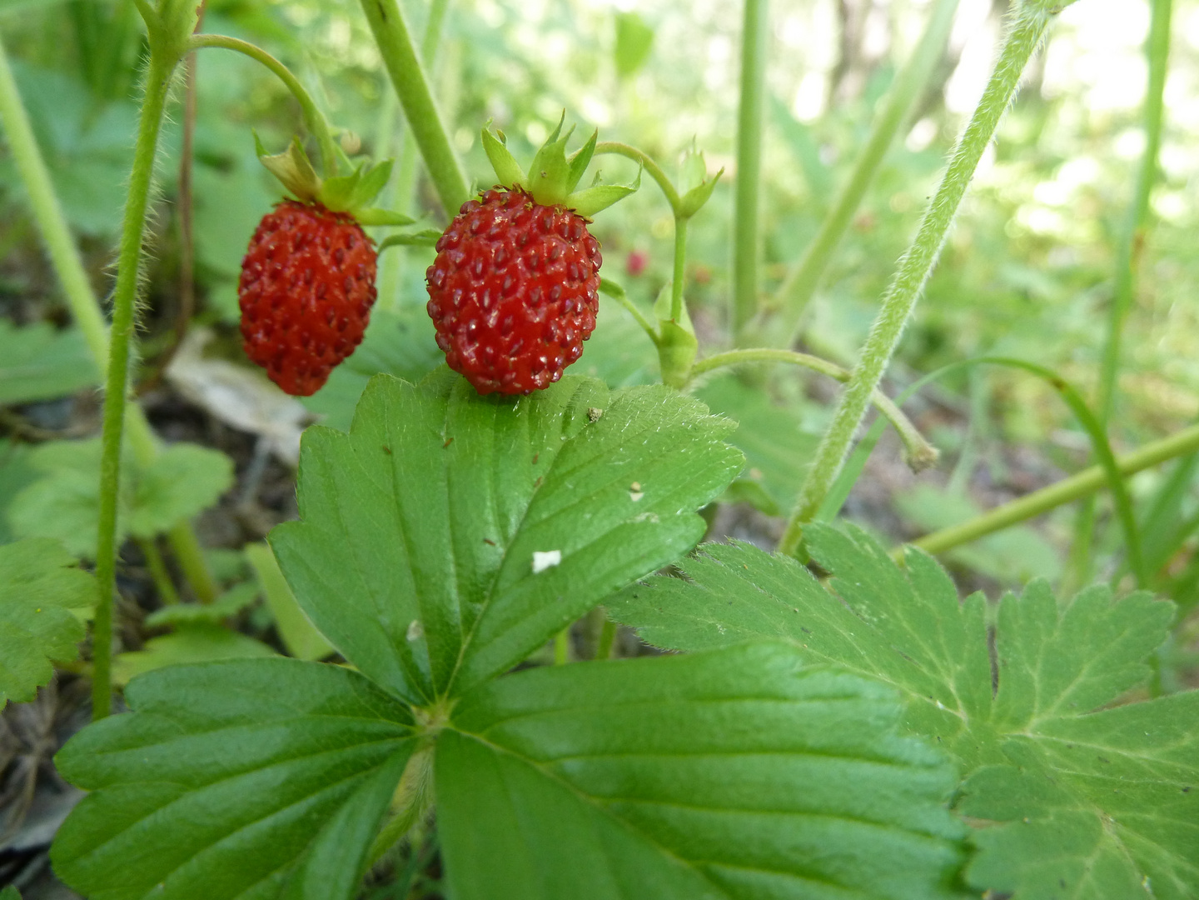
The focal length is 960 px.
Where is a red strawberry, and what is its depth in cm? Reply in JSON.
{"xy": [519, 272], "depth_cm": 6.3}
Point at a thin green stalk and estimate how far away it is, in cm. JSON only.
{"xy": [120, 378], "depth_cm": 6.5}
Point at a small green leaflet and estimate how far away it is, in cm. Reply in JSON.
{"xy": [490, 520], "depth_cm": 6.2}
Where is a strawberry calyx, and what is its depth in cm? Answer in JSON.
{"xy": [334, 186], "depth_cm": 7.0}
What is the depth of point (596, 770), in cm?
5.3
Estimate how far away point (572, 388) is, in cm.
6.9
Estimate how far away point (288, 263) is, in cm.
7.0
